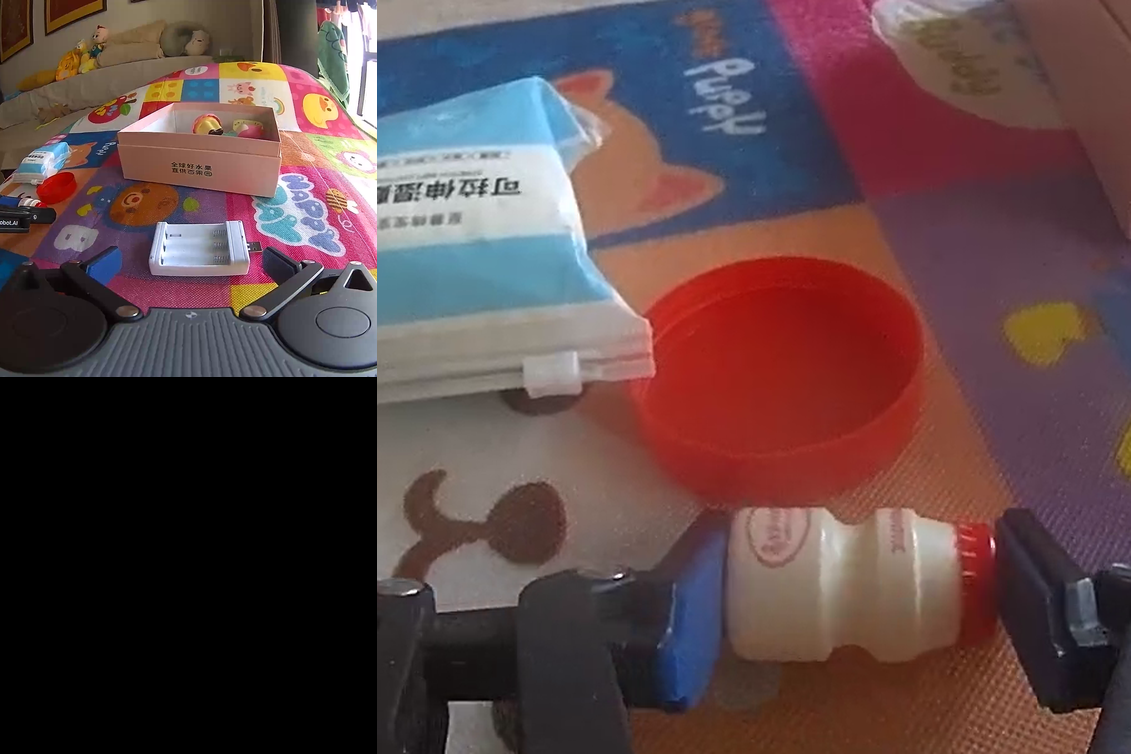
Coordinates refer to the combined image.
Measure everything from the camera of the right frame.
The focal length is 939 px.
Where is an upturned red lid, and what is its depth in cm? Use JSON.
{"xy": [780, 373], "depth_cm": 20.3}
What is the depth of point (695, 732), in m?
0.141
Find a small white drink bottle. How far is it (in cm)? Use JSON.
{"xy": [852, 594], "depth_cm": 13.0}
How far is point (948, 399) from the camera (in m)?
0.202
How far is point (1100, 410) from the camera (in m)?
0.198
